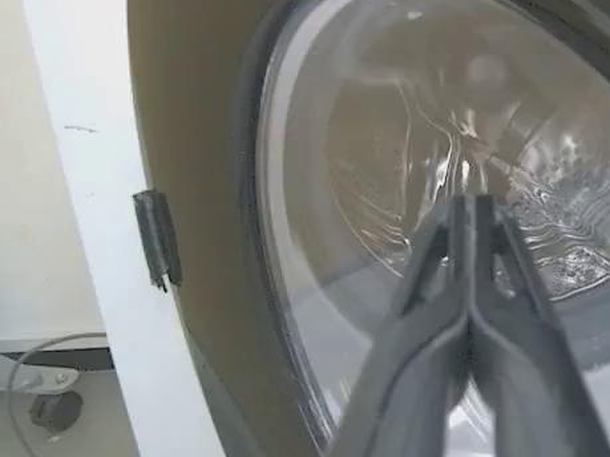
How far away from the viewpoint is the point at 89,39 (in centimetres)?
42.2

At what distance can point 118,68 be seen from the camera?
0.424m

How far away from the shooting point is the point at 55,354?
119.4 centimetres

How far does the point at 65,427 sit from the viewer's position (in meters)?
1.097

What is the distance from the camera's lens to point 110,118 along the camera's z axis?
43.8cm

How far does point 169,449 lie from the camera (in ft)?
1.790

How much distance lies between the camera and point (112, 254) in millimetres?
479

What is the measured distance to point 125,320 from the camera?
19.70 inches

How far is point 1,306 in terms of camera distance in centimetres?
118.9
